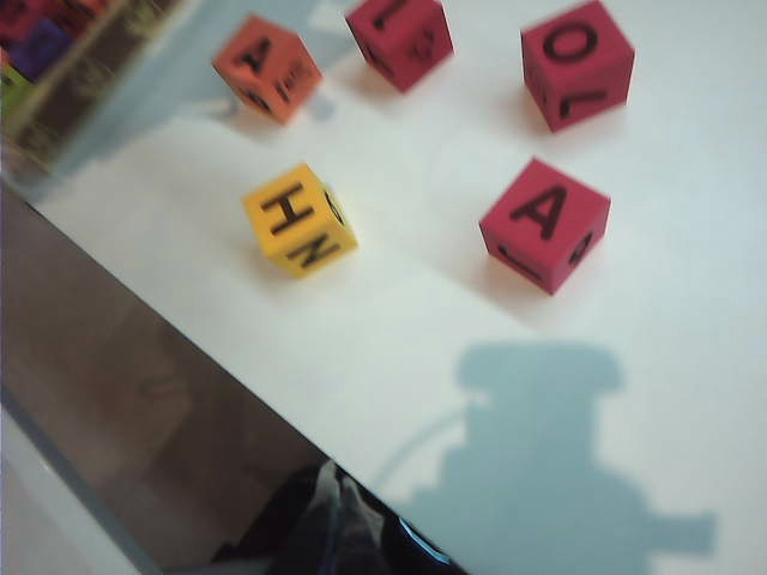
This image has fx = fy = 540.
The pink-red block at (547, 221) lies to the gripper's right.
From the fingertips, the distance to the orange block at (265, 62) comes to 365 mm.
Only counting the approach direction, the pink-red block at (547, 221) is forward of the fingertip plane by 211 mm.
